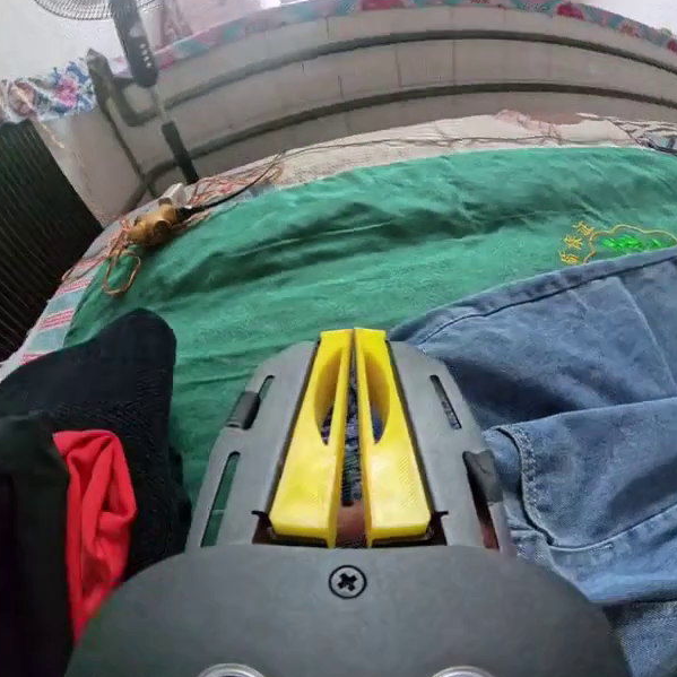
Input: depth from camera for the point at (406,556)
Report lengths in m.
Output: 0.049
Input: Depth of the point at (467,96) from the viewer (m)?
Output: 1.013
Input: Which is nearest the camera out of the point at (433,251) and the point at (346,97)?
Output: point at (433,251)
Input: Compute the depth of the green blanket at (354,237) in camera coordinates. Report lengths in m.
Output: 0.413
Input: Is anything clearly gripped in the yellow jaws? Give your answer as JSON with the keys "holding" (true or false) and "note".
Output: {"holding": false, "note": "The yellow jaws are nearly closed and no object is clearly held between them."}
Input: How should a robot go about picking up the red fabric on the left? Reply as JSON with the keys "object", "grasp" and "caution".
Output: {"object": "red fabric", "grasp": "pinch a raised fold of the red cloth and lift slowly", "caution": "avoid catching the dark clothing bunched up around it"}
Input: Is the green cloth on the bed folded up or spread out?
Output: It is spread out across the bed, with some wrinkles.
